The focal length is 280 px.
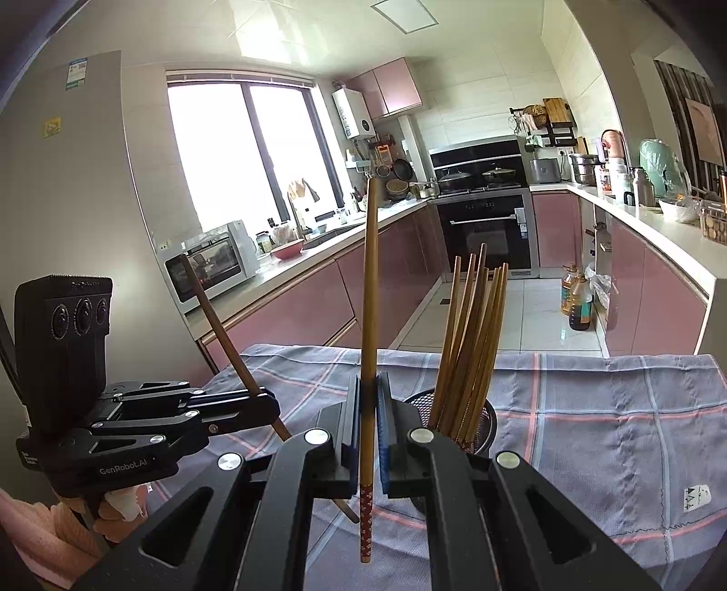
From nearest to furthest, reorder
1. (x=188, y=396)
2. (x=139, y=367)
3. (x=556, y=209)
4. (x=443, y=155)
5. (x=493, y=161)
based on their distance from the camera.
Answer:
(x=188, y=396), (x=139, y=367), (x=556, y=209), (x=493, y=161), (x=443, y=155)

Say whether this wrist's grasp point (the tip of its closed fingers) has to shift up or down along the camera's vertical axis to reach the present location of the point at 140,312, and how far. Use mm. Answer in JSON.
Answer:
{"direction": "up", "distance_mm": 40}

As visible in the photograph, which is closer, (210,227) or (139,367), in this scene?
(139,367)

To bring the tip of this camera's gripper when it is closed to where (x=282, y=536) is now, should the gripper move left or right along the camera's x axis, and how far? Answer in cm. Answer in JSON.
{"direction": "left", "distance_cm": 1.8}

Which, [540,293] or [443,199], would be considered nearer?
[540,293]

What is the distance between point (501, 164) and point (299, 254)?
74.79 inches

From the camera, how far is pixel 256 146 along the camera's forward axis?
5.058ft

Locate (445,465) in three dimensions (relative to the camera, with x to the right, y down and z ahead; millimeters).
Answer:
(21, 39, 62)

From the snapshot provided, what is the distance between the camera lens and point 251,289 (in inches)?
33.93

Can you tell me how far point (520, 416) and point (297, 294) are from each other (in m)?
0.90

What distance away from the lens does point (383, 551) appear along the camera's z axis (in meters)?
0.17

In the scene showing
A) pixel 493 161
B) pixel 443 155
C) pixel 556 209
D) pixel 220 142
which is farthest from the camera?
pixel 443 155

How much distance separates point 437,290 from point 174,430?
2.36m

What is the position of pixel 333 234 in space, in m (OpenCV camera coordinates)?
(-0.200, -0.504, 1.711)

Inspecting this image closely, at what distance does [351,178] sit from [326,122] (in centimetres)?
56.9

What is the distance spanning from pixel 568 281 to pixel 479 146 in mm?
1463

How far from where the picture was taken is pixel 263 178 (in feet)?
5.32

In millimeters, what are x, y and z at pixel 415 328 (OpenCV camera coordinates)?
(351, 97, 1912)

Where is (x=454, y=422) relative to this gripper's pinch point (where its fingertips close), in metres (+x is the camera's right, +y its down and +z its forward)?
(0.068, 0.048, 0.069)

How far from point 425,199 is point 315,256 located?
1626 mm

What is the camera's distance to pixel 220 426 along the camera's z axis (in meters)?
0.12

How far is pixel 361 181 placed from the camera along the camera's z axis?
88.68 inches

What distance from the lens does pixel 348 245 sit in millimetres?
1293

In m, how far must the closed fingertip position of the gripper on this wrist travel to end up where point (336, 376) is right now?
0.31

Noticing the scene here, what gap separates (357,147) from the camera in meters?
2.21

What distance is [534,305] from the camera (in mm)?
1678

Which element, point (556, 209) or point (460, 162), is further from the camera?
point (460, 162)
